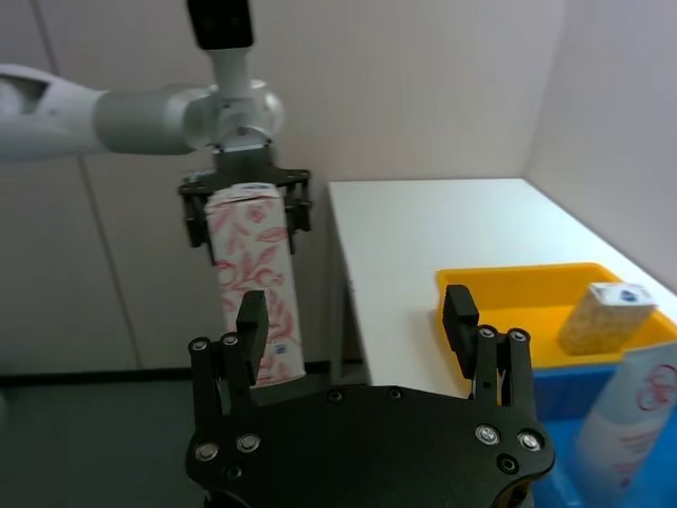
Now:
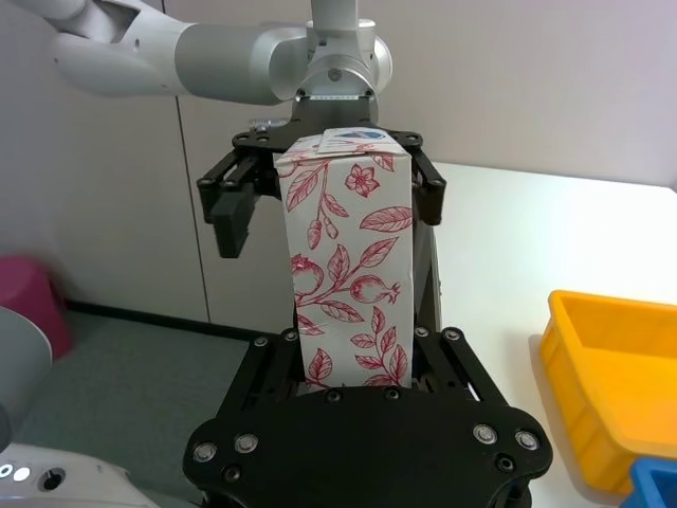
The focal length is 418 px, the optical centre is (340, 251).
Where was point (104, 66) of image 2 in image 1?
[19, 135]
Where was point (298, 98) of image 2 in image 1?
[217, 151]
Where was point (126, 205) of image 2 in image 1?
[33, 264]
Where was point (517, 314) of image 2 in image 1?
[418, 296]
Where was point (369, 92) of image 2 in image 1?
[269, 141]
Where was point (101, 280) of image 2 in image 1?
[11, 348]
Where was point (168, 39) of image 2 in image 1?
[82, 107]
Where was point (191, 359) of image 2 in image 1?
[127, 409]
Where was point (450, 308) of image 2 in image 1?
[364, 301]
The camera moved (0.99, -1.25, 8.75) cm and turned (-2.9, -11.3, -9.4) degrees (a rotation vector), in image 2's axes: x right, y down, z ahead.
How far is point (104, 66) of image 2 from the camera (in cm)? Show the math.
Same point in image 1: (19, 135)
Lens distortion: small
With the camera's turn undone = (19, 135) rotated by (2.9, 11.3, 9.4) degrees = (151, 87)
Shift in x = 151 − 104 = 47 px
Pixels from centre = 151 − 340 = -189 px
Depth = (focal length × move right − pixels from centre × move ahead) / shift = (418 × 0.99 − (-189) × 8.75) / 47 = (413.82 − (-1653.75)) / 47 = 2067.57 / 47 = 44.0 cm
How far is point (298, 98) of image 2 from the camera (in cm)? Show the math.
Same point in image 1: (217, 151)
Lens distortion: small
With the camera's turn undone = (217, 151) rotated by (2.9, 11.3, 9.4) degrees = (320, 120)
Shift in x = 320 − 298 = 22 px
Pixels from centre = 320 − 340 = -20 px
Depth = (focal length × move right − pixels from centre × move ahead) / shift = (418 × 0.99 − (-20) × 8.75) / 22 = (413.82 − (-175)) / 22 = 588.82 / 22 = 26.8 cm
